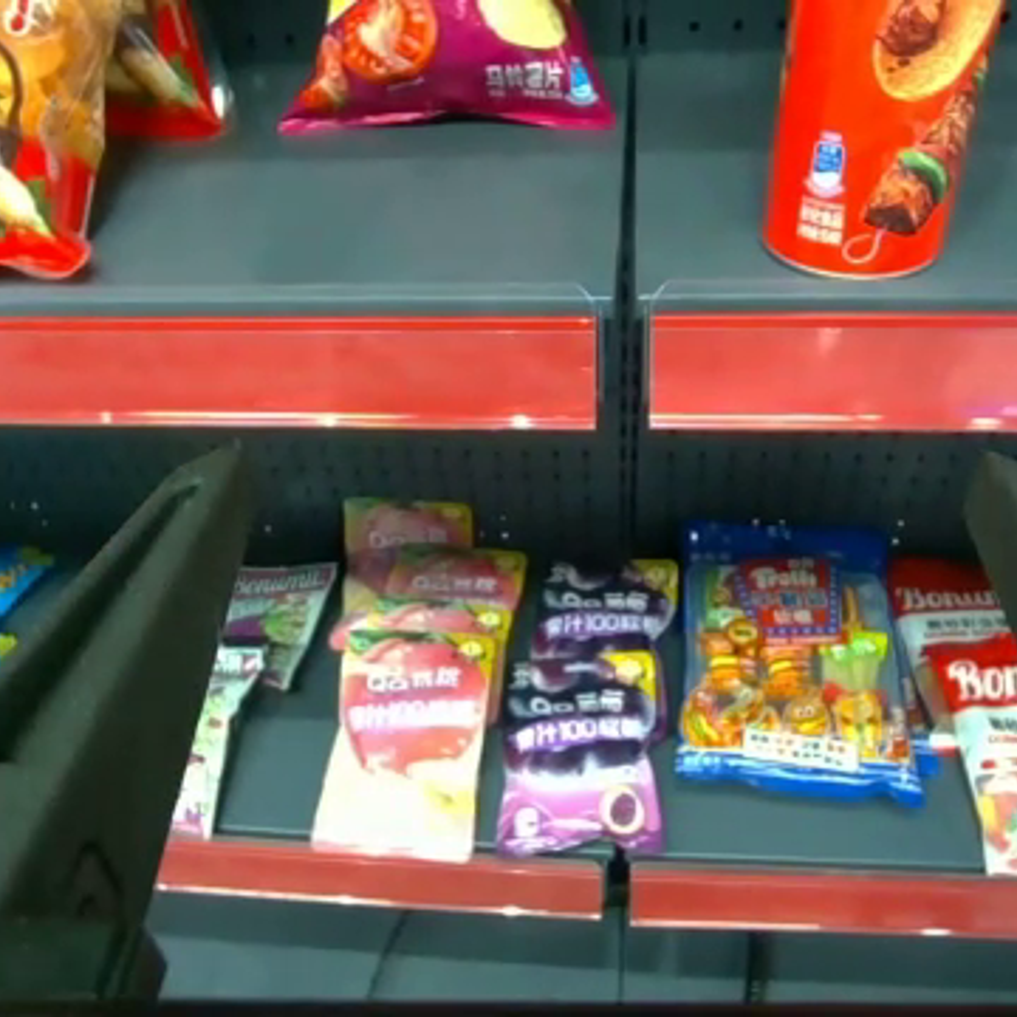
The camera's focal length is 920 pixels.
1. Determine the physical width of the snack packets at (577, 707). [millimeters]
Approximately 118 millimeters.
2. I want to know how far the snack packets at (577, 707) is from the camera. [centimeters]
67.4 centimeters.
